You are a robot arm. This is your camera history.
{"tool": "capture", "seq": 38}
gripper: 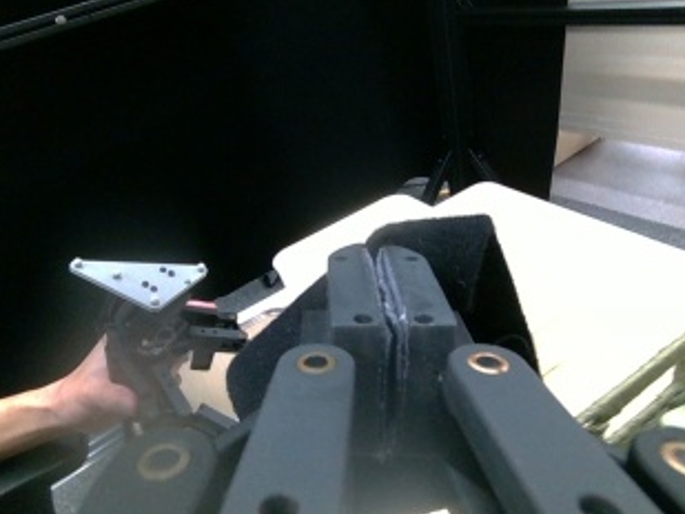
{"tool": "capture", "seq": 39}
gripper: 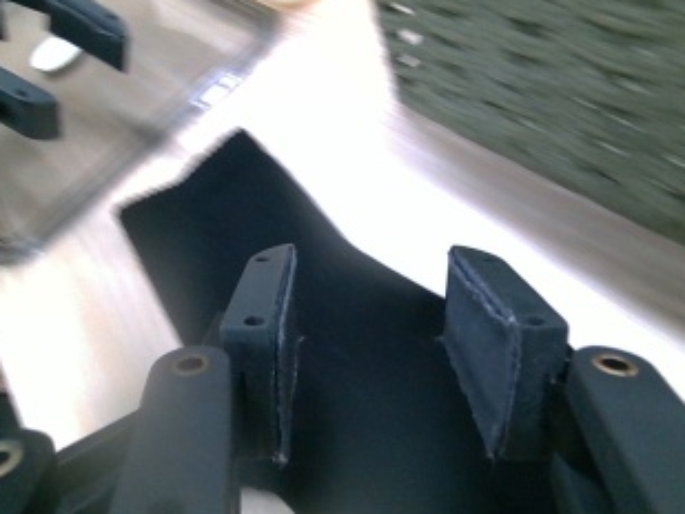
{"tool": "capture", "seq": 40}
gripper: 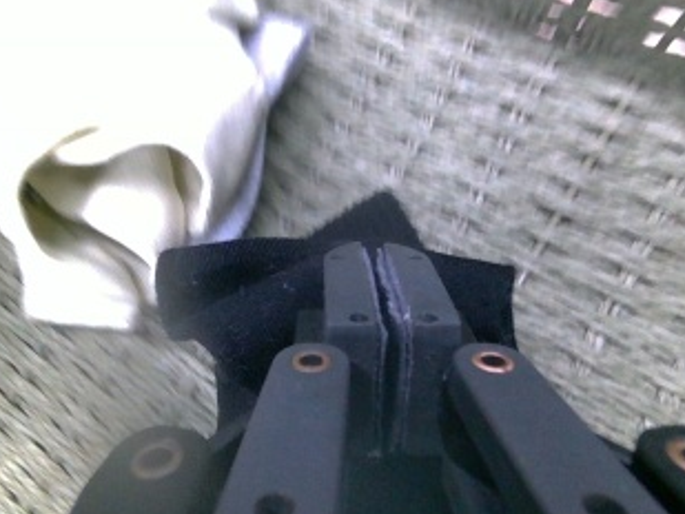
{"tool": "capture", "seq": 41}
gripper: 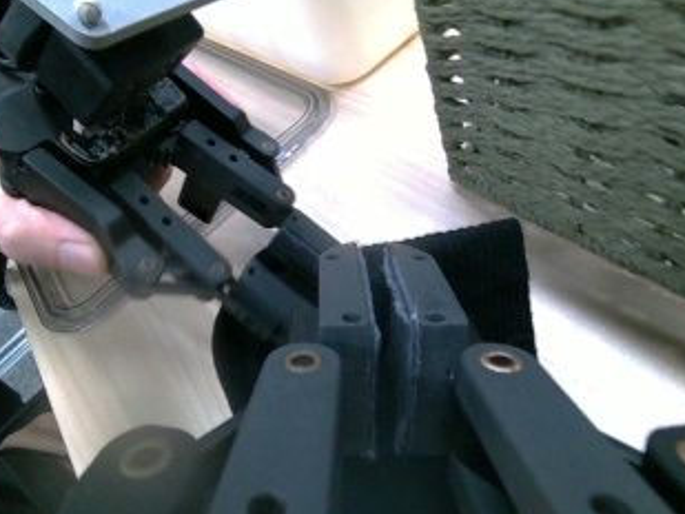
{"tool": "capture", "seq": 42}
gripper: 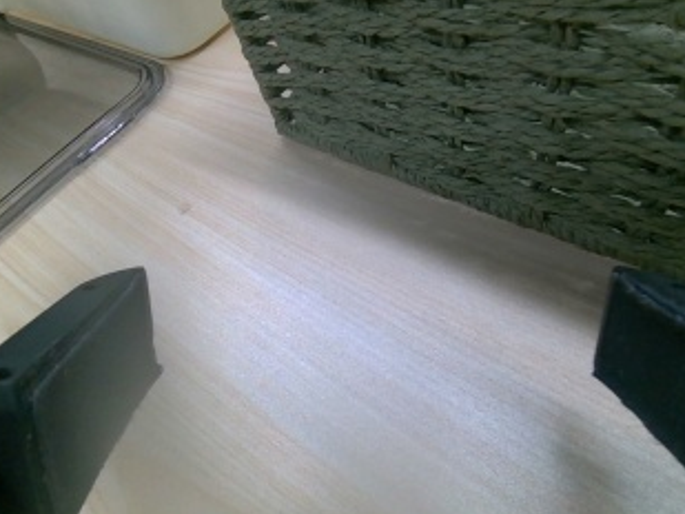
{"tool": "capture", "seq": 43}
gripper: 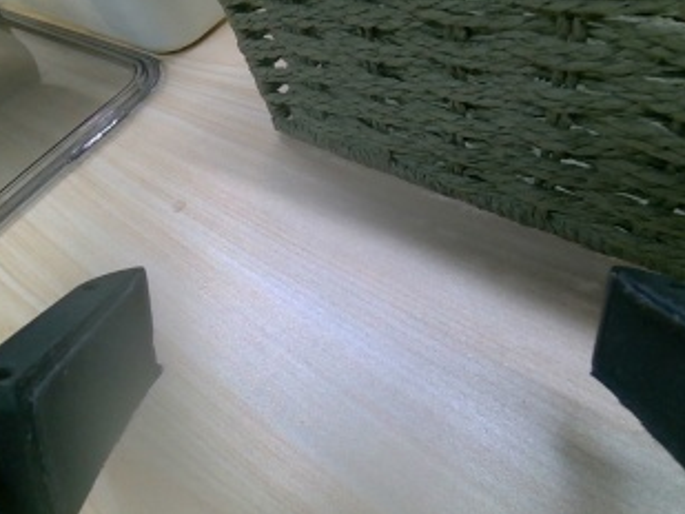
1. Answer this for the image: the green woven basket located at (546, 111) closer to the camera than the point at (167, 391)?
Yes
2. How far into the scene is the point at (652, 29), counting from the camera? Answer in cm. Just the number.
9.0
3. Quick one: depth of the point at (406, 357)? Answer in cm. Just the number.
13.7
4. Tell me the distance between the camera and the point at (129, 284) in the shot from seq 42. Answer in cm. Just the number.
8.5
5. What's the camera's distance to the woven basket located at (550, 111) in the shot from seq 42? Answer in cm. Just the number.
11.9
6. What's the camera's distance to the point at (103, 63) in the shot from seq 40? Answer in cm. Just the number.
12.3
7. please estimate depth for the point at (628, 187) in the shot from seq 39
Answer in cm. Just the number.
14.3
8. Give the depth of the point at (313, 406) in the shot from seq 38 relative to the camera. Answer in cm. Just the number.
6.2
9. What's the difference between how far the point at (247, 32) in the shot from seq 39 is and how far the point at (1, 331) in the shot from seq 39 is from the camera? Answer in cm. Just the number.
5.8
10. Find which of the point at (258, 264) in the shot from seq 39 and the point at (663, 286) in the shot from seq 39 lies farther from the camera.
point at (663, 286) in the shot from seq 39
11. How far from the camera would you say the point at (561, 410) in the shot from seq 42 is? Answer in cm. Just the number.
12.2
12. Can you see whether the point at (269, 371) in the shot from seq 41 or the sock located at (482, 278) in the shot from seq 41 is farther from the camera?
sock located at (482, 278) in the shot from seq 41
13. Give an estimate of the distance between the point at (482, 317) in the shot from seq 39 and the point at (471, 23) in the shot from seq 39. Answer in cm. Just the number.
10.0
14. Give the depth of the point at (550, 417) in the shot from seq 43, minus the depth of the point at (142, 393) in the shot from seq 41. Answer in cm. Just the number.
-8.7
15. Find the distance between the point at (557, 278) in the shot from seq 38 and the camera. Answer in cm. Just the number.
55.3
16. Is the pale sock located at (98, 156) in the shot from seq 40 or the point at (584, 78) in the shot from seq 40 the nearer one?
pale sock located at (98, 156) in the shot from seq 40
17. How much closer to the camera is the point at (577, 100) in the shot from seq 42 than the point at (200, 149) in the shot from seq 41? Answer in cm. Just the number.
6.6
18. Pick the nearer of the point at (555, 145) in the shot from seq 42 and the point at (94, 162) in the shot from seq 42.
point at (555, 145) in the shot from seq 42
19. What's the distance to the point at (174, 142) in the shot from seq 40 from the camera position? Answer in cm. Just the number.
10.9
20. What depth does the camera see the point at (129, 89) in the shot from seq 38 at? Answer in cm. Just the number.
110.5
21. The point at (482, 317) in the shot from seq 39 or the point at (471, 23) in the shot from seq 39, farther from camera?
point at (471, 23) in the shot from seq 39
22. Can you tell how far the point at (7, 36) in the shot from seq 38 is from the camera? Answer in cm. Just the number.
95.5
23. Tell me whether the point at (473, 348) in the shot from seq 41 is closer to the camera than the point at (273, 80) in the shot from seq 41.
Yes
